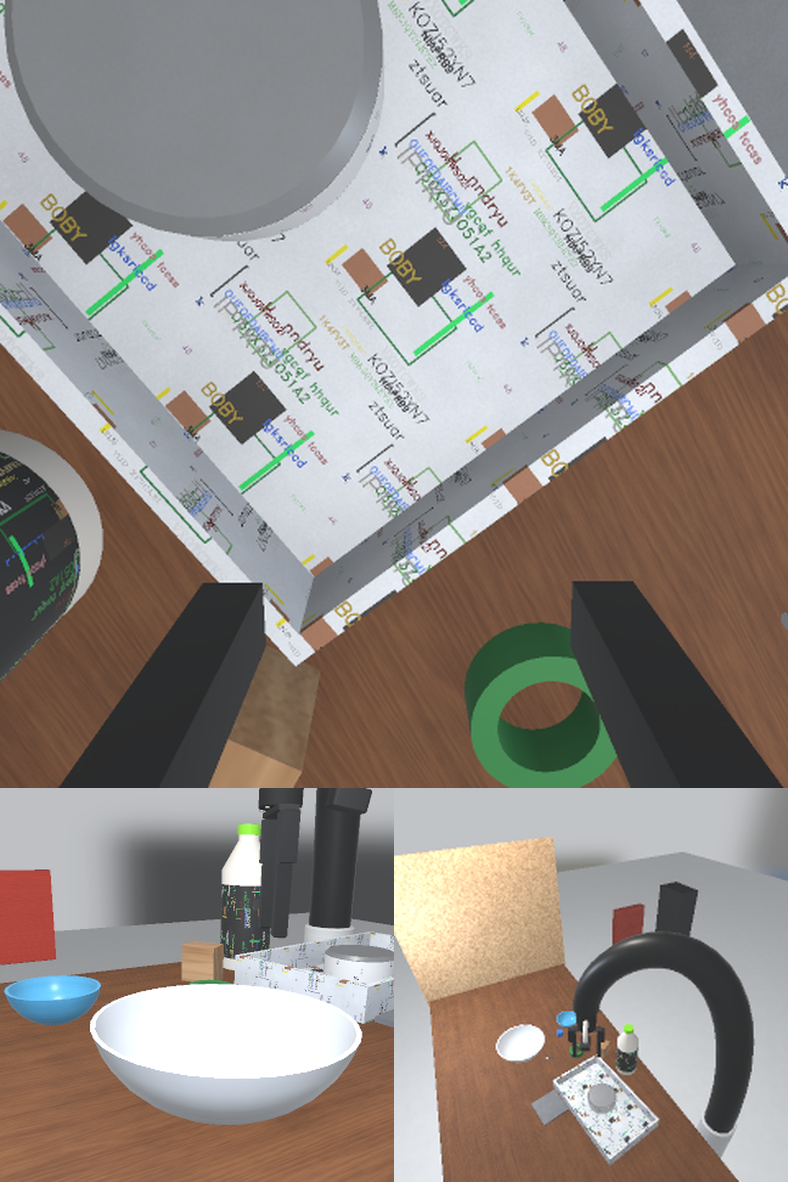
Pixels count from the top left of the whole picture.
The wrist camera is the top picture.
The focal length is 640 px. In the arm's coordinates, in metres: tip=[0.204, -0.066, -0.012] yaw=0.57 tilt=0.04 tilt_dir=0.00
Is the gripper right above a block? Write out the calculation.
Block: pixel (269, 727)
Where the gripper would land: (409, 500)
Error right in the picture ≈ -0.040 m
Error up in the picture ≈ -0.055 m
Picture right, in the arm's axes = (cos(yaw), sin(yaw)) = (cos(0.57), sin(0.57)) = (0.842, 0.540)
Picture up, in the arm's axes = (-sin(yaw), cos(yaw)) = (-0.540, 0.842)
Move = error right × picture right + error up × picture up = -0.040 × (0.842, 0.540) + (-0.055) × (-0.540, 0.842) = (-0.004, -0.068) m
Target = tip + move = (0.204, -0.066) + (-0.004, -0.068) = (0.200, -0.134) m
Distance to move = √((-0.004)² + (-0.068)²) = 0.068 m
Lined up (within 0.02 m)? 0.068 ≥ 0.02, so no
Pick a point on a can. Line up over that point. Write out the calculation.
Can: pixel (202, 106)
Where the gripper would land: (409, 500)
Error right in the picture ≈ -0.046 m
Error up in the picture ≈ 0.108 m
Picture right, in the arm's axes = (cos(yaw), sin(yaw)) = (cos(0.57), sin(0.57)) = (0.842, 0.540)
Picture up, in the arm's axes = (-sin(yaw), cos(yaw)) = (-0.540, 0.842)
Move = error right × picture right + error up × picture up = -0.046 × (0.842, 0.540) + 0.108 × (-0.540, 0.842) = (-0.097, 0.066) m
Target = tip + move = (0.204, -0.066) + (-0.097, 0.066) = (0.107, 0.000) m
Distance to move = √((-0.097)² + 0.066²) = 0.117 m
Lined up to begin with (within 0.02 m)? 0.117 ≥ 0.02, so no
